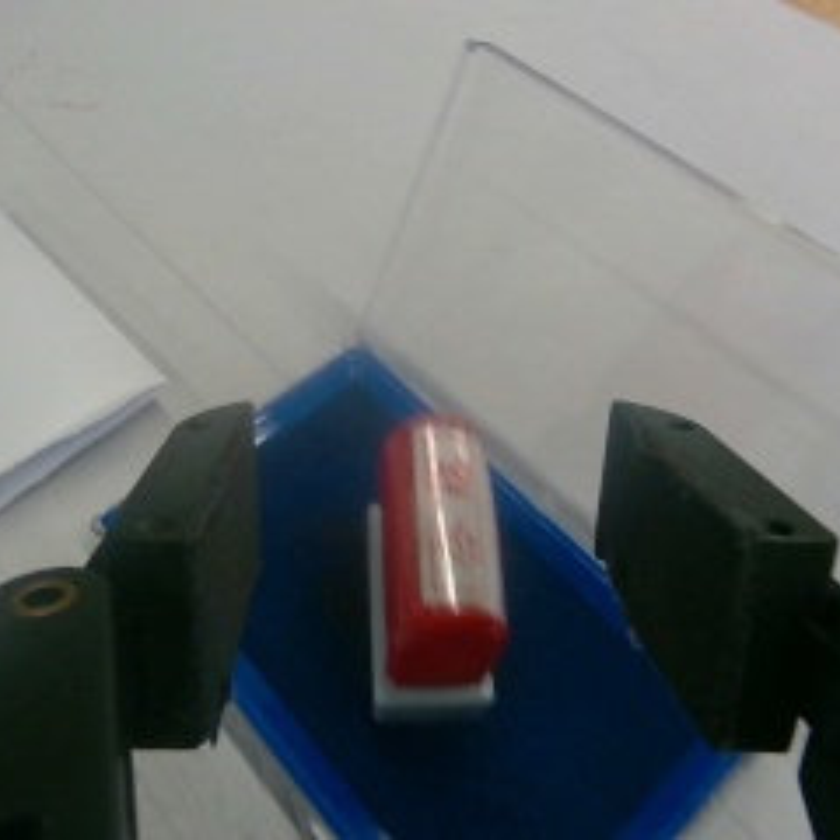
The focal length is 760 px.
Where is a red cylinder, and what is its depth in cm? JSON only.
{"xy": [442, 568], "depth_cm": 12.0}
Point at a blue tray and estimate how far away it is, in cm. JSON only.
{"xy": [582, 761], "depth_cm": 15.6}
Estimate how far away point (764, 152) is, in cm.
28.8
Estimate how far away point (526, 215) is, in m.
0.27
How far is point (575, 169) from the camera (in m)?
0.28
